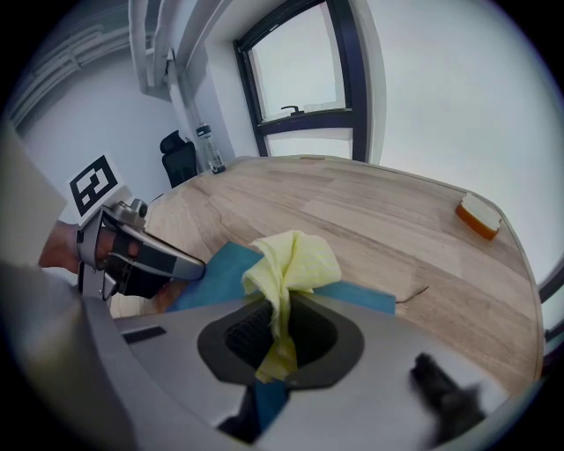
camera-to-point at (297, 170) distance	403 millimeters
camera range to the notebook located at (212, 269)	151 millimeters
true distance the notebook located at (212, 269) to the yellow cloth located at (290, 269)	108 millimeters
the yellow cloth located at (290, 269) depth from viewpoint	104 millimeters
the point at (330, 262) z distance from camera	110 millimeters
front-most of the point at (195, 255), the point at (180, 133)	the point at (195, 255)
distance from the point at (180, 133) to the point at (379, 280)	1889 millimeters
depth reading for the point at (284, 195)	283 millimeters
